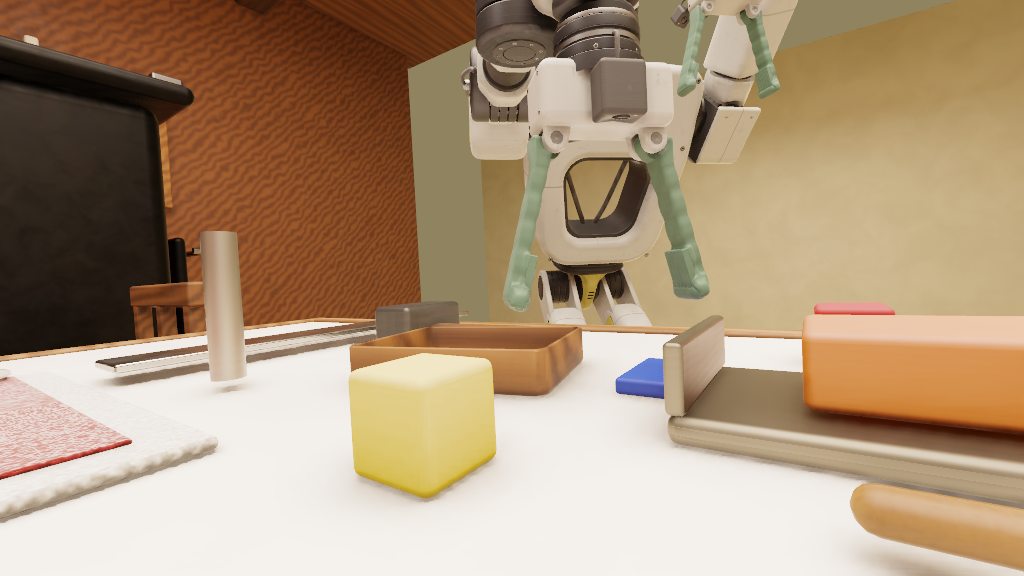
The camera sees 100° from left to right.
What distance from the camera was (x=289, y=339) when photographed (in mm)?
556

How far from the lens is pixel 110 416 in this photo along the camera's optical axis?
287mm

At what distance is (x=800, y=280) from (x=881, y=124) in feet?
5.450

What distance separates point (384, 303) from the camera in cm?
401.5

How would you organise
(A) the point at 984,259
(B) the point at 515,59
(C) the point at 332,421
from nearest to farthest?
(C) the point at 332,421, (B) the point at 515,59, (A) the point at 984,259

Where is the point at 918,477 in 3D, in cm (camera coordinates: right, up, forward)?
(15.4, -7.2, 16.3)

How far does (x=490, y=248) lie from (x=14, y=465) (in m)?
6.854

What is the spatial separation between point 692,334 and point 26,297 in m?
1.819

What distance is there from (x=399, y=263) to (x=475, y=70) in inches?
147.69

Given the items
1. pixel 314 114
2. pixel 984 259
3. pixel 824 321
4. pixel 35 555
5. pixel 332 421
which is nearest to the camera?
pixel 35 555

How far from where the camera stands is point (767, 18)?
0.913m

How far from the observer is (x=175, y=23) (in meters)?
2.726

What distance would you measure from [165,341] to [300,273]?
277.5cm

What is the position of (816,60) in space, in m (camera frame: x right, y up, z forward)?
(3.168, 2.367, 4.495)

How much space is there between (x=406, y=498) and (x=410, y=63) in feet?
16.507

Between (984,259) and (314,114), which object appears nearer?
(314,114)

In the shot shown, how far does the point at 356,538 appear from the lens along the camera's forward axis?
0.498 feet

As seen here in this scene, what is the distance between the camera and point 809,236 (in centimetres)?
461.2

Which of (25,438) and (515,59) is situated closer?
(25,438)

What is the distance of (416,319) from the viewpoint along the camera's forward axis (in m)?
0.589

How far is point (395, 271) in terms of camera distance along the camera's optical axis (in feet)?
13.554

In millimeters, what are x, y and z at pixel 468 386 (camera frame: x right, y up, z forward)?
(-19, -44, 193)

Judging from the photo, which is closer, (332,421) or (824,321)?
(824,321)
